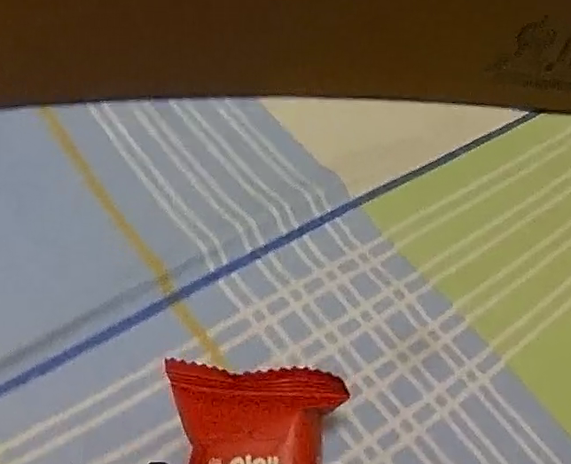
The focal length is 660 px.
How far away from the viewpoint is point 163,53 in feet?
0.784

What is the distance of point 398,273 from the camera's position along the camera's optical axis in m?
0.220

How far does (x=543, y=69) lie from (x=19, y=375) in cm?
23.9

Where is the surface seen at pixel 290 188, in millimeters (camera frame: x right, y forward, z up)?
(2, 236, 16)

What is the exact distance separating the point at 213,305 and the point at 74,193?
0.065 meters

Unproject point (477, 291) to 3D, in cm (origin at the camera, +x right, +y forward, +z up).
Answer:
(6.6, 22.0, -1.9)

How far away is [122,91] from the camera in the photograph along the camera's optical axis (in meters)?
0.249

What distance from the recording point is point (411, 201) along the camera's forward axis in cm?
24.2

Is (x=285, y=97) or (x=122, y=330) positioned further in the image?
(x=285, y=97)

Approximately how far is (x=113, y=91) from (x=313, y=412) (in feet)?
0.511

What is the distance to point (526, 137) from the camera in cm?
27.9

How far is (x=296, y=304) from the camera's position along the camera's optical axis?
0.676ft

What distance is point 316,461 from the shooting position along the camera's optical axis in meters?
0.144

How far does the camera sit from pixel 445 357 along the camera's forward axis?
20.2 cm

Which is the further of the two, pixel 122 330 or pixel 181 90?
pixel 181 90

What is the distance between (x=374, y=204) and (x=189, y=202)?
0.217ft

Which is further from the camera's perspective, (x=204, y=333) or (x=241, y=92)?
(x=241, y=92)

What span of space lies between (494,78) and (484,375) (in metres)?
0.137

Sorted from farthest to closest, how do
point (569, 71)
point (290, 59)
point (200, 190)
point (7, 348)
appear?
1. point (569, 71)
2. point (290, 59)
3. point (200, 190)
4. point (7, 348)

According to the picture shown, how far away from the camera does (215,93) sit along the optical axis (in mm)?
259

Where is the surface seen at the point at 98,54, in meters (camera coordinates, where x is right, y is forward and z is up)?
(-0.068, 0.233, 0.067)

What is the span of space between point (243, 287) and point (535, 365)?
100mm

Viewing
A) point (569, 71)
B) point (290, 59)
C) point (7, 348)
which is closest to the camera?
point (7, 348)
